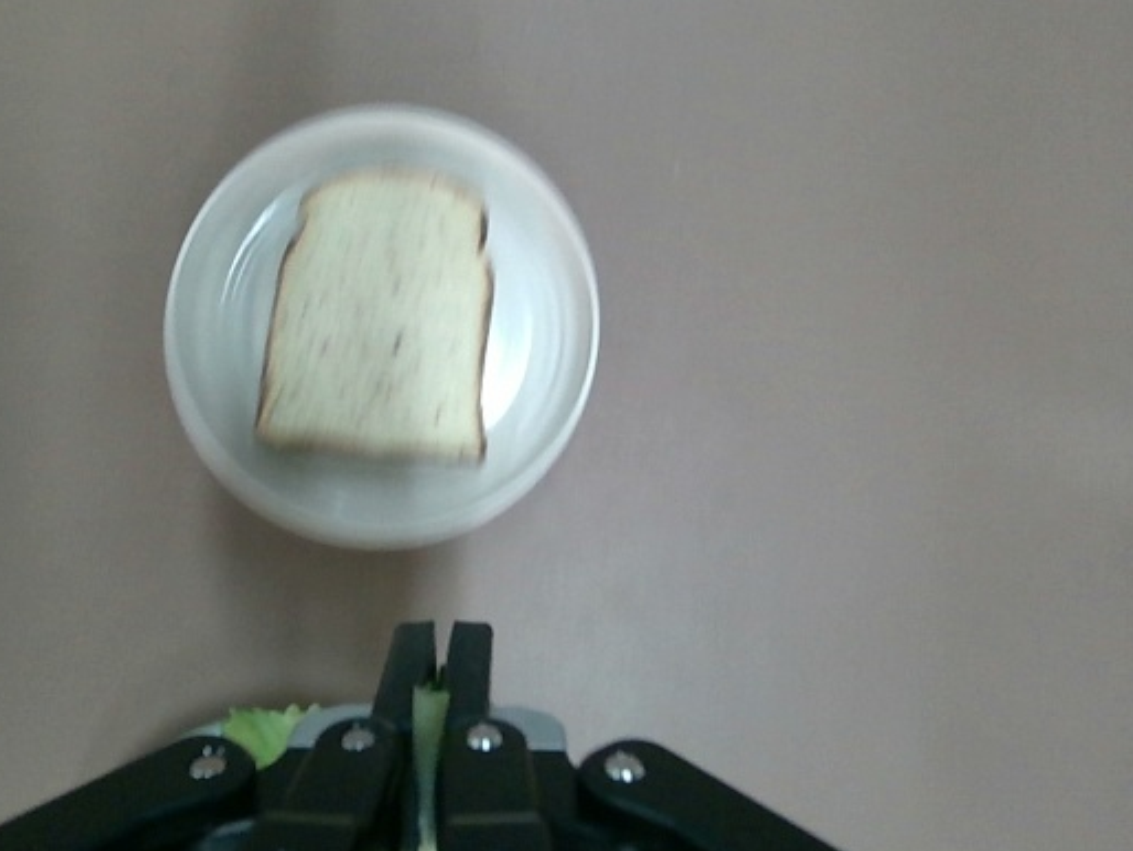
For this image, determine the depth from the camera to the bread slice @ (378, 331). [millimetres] 406 millimetres
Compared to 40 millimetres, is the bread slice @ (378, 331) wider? yes
